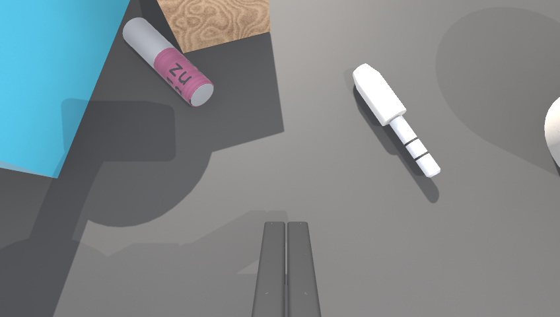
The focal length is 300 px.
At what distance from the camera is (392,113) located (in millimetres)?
130

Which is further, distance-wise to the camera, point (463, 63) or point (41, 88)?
point (463, 63)

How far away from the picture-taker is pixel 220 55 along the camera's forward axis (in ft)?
0.499

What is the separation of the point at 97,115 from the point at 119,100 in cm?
1.2

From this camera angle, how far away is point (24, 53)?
109mm

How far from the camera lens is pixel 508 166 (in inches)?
5.32

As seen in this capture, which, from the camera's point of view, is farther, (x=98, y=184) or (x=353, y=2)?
(x=353, y=2)

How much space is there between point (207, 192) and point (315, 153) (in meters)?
0.052

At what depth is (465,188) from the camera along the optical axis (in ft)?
0.434

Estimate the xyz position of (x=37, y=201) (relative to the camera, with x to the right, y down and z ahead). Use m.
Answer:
(-0.105, 0.019, 0.131)

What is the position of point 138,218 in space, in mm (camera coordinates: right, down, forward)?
(-61, 26, 129)

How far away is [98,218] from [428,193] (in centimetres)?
14.3

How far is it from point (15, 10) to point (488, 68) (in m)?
0.200

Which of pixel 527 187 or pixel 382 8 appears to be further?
pixel 382 8

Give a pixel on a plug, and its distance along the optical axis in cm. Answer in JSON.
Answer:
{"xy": [392, 115], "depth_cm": 13.0}

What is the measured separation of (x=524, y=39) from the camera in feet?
0.507

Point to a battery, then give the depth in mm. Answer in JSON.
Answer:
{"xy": [168, 62], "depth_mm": 135}

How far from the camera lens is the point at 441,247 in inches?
4.93

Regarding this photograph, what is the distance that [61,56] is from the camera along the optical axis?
0.408 feet
